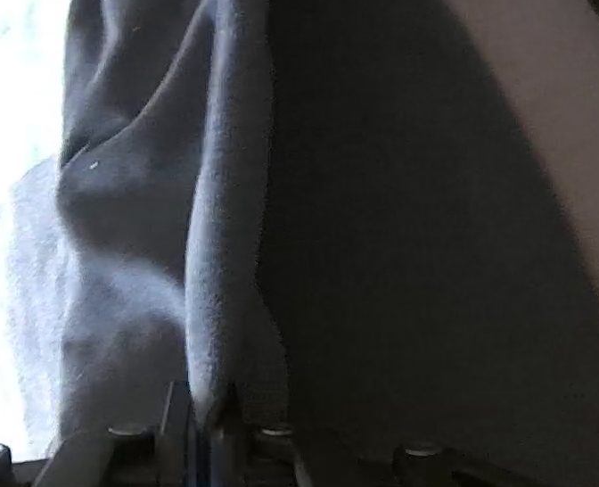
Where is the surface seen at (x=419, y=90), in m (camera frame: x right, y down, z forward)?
(0.036, -0.045, 0.191)

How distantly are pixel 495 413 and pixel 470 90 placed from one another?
9.1 cm

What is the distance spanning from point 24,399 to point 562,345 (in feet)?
0.790

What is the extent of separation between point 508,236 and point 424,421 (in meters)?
0.052

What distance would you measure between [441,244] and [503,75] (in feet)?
0.181

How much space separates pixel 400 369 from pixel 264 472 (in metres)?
0.075

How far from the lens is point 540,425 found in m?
0.150

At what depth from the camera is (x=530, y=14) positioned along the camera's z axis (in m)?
0.189

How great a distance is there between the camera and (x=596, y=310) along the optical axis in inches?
6.12

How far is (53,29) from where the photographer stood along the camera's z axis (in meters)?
0.345

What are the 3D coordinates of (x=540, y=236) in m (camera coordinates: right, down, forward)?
(0.063, -0.002, 0.166)

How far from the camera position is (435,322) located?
0.169 meters

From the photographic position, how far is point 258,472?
101 mm

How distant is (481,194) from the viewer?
0.175 m

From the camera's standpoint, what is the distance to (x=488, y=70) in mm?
188

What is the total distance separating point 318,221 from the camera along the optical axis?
0.188 metres

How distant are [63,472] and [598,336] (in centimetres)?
12.7

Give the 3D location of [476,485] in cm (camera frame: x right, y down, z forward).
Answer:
(2.5, 3.3, 8.6)
